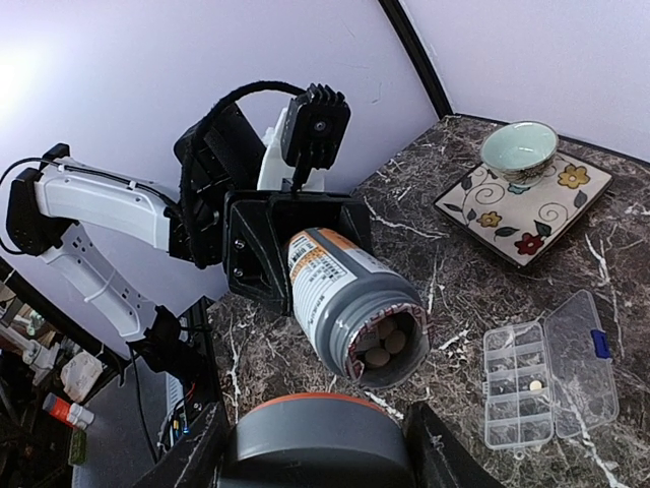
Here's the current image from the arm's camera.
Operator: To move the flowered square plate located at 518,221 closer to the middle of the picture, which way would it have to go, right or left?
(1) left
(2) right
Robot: 1
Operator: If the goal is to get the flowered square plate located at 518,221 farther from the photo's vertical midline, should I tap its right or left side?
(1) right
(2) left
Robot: 2
